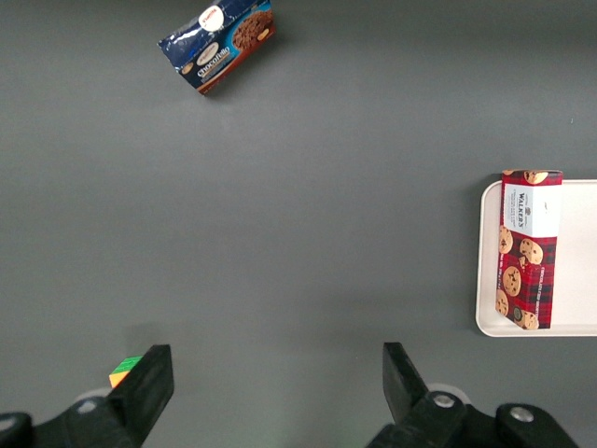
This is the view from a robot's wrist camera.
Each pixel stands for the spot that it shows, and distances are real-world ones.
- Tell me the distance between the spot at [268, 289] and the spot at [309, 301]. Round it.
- 3 inches
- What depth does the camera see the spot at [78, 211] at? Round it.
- 24 inches
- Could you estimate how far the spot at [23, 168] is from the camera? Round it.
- 23 inches
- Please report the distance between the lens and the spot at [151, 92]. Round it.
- 23 inches
